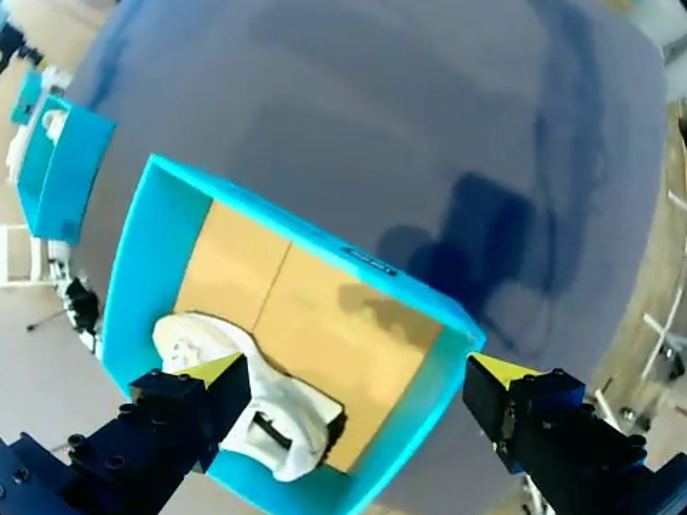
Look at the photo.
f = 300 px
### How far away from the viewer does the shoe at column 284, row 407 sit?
I'd say 299mm.

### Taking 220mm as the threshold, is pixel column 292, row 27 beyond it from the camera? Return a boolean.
true

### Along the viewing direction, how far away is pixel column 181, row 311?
Around 421mm.

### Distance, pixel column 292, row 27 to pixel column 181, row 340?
Best guess: 503mm.

